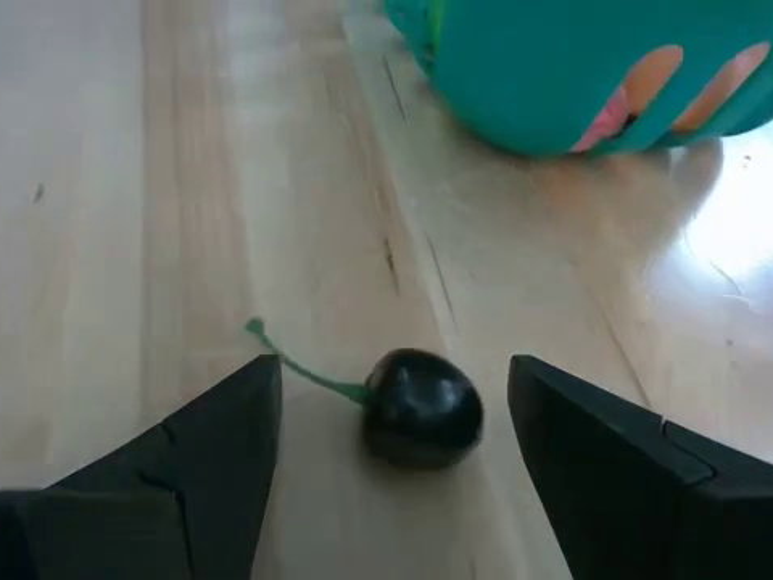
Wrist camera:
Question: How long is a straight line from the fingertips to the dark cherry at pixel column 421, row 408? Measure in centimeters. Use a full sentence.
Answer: Right now, the dark cherry at pixel column 421, row 408 is 1.1 centimeters from the gripper tips.

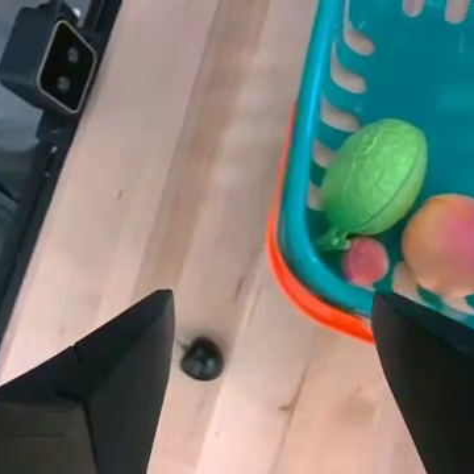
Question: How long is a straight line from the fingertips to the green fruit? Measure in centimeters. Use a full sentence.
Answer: Right now, the green fruit is 12.9 centimeters from the gripper tips.

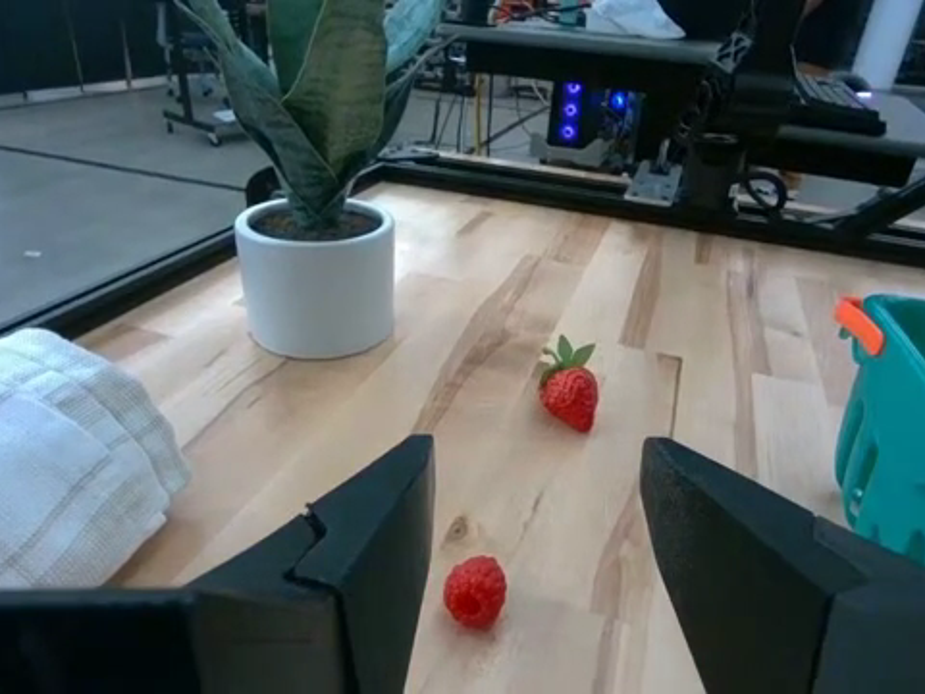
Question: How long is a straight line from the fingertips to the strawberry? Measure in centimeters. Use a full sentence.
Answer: Right now, the strawberry is 27.0 centimeters from the gripper tips.

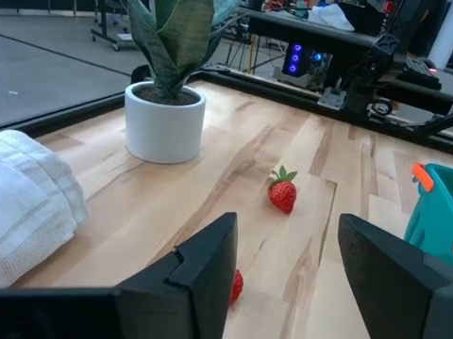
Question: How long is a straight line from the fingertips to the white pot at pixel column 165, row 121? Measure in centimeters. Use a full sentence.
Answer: Right now, the white pot is 31.7 centimeters from the gripper tips.

